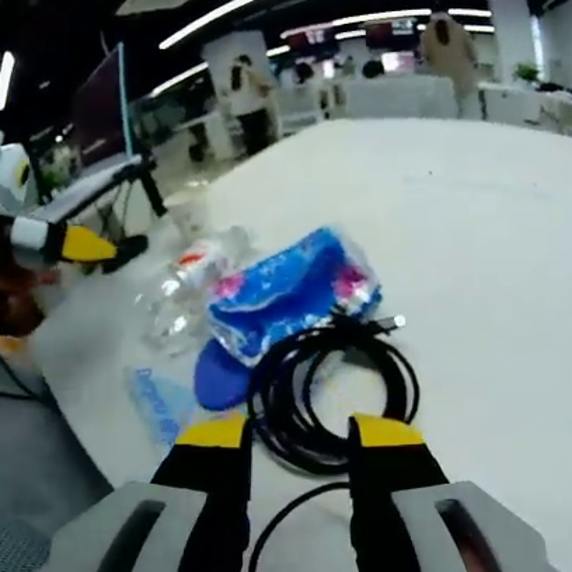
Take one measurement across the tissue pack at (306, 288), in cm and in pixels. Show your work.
Actual size ≈ 13.6 cm
Opposite edges: (214, 335), (364, 260)
Size in pixels = sqrt((364 - 214)^2 + (335 - 260)^2) = 168 px
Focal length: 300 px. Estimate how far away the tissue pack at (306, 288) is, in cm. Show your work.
Depth = focal length * actual size / size in pixels = 300 * 13.6 / 168 = 24.3 cm
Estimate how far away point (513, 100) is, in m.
1.882
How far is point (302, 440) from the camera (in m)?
0.168
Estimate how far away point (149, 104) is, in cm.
388.2
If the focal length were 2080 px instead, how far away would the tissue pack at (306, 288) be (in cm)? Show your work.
Depth = focal length * actual size / size in pixels = 2080 * 13.6 / 168 = 168.4 cm
